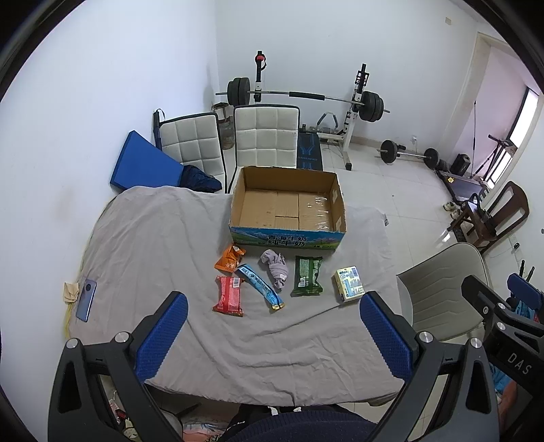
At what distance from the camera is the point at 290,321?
1.641 ft

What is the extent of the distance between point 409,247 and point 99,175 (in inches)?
80.79

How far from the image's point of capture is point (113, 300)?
47.7 cm

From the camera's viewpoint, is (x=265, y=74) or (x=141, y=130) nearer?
(x=141, y=130)

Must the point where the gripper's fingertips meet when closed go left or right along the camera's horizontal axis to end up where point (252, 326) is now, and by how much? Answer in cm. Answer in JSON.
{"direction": "left", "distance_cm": 5.3}

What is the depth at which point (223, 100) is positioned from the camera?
1877 millimetres

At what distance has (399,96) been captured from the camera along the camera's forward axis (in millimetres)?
1633

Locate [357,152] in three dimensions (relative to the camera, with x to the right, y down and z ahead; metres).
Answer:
(0.963, -0.889, 2.162)

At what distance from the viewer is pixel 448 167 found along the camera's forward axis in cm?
207.1

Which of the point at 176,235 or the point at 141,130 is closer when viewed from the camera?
the point at 176,235

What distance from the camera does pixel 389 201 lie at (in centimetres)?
174.6

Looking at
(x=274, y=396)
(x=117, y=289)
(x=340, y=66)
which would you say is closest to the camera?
(x=274, y=396)

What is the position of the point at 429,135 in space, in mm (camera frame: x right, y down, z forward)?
(2012, -1221, 1922)

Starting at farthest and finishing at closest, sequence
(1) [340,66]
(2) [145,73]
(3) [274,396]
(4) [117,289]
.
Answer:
(1) [340,66] > (2) [145,73] > (4) [117,289] > (3) [274,396]

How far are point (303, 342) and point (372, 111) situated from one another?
1888mm

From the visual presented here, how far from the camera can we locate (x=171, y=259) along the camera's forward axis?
22.78 inches

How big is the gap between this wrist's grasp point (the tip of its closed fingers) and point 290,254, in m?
0.487

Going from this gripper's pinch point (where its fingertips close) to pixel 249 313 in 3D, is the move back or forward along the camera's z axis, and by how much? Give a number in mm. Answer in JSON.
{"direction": "forward", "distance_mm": 378}

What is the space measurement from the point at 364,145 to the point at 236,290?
245.3 cm

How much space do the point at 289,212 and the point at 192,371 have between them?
1.857 feet

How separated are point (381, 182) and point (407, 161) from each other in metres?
0.801

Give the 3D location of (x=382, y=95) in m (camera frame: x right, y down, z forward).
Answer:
(1.167, -1.449, 1.674)

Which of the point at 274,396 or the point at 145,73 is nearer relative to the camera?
the point at 274,396

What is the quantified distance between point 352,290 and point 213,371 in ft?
1.354

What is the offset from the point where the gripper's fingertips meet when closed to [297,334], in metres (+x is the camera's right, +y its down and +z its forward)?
(0.061, 0.230, 0.351)

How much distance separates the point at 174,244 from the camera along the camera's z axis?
0.609m

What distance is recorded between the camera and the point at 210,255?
59.8 cm
